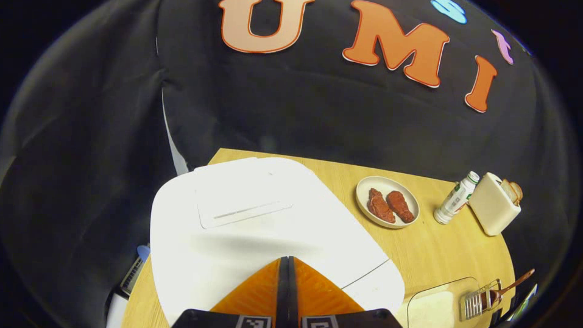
distance camera to the wooden table @ (x=432, y=247) (inches):
13.5
range to the white rice cooker @ (x=261, y=222) (inches):
6.9
estimated depth of the point at (x=433, y=144) (inches):
23.5
depth of the point at (x=409, y=132) (inches):
23.4
the point at (x=207, y=111) depth (inches):
26.8
distance from camera to the point at (x=142, y=101) (inches):
20.5
